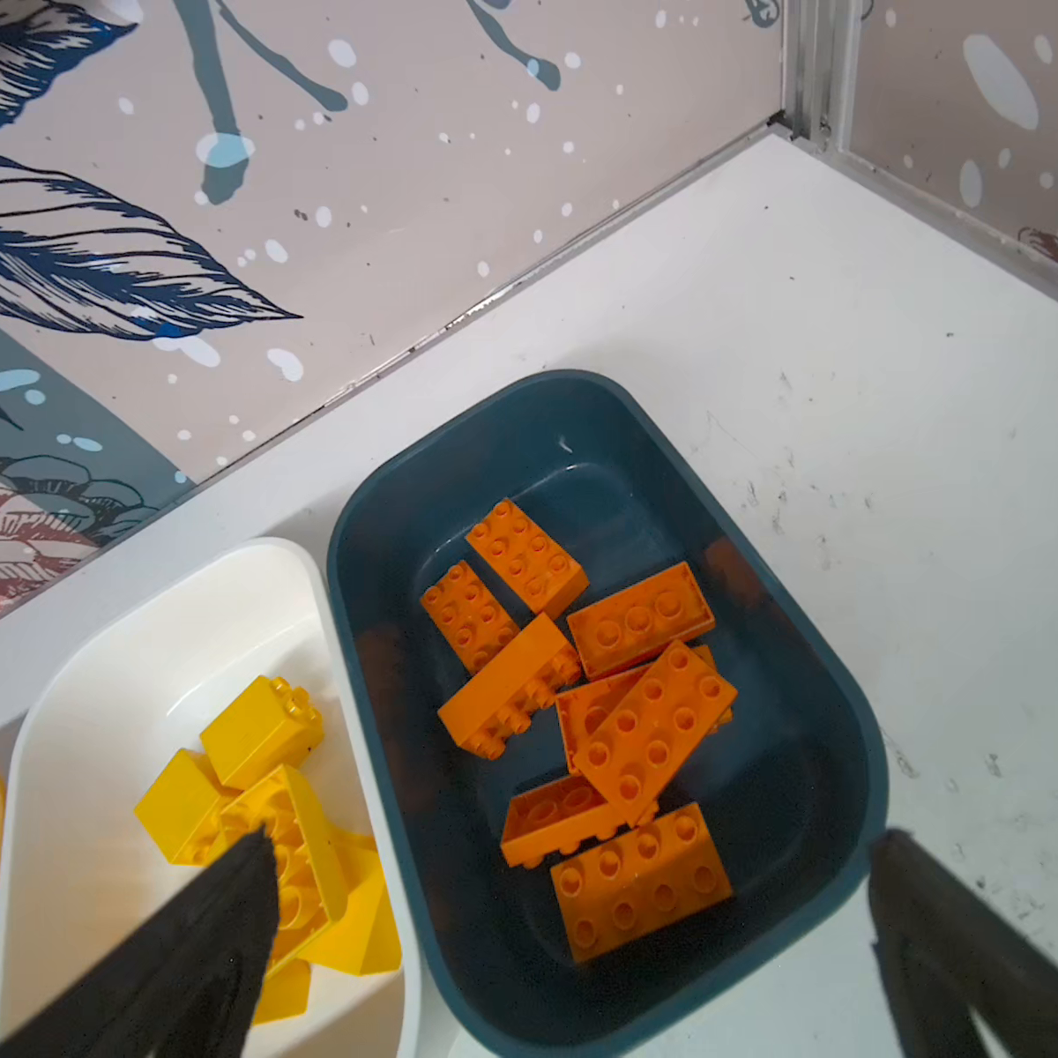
Q1. Which side of the white tray at x=243, y=622 do I nudge, right or left, so it ends up farther from the middle of the image?
(A) left
(B) right
A1. B

Q2. If you could just squeeze the dark teal tray at x=561, y=446 through an opening, would the orange brick at x=649, y=879 make it through that same opening?
(A) no
(B) yes
A2. B

Q3. Centered and lined up on top of the dark teal tray at x=561, y=446, would the orange brick at x=649, y=879 extend past both ends of it?
(A) no
(B) yes
A3. A

